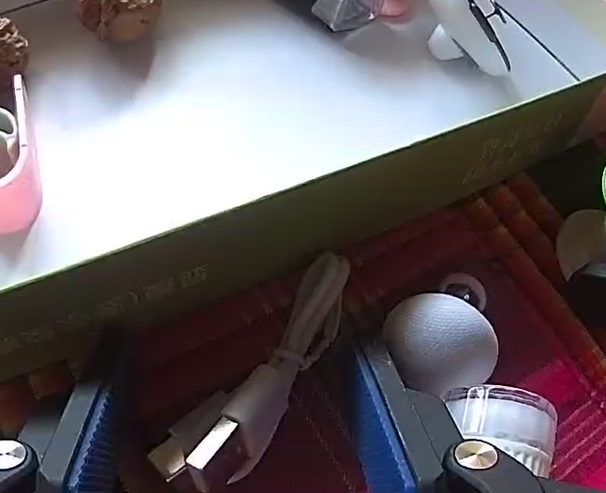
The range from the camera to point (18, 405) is 0.116 m.
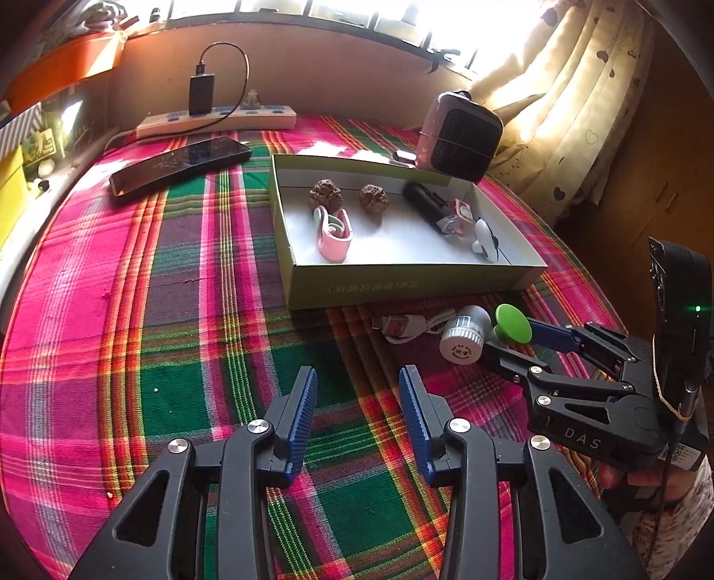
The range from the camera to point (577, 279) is 0.324 m.
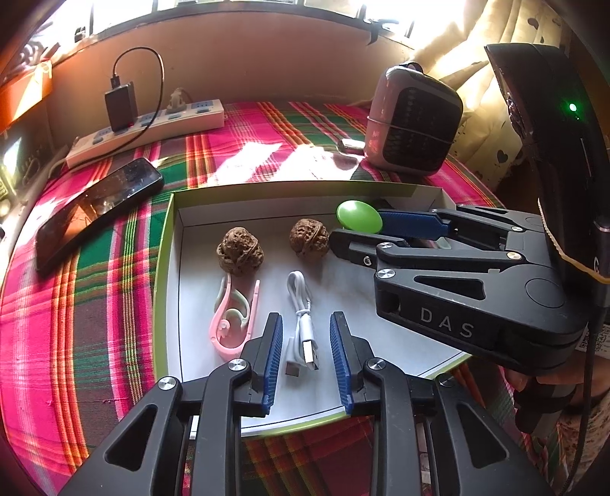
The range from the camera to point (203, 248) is 0.154 m.
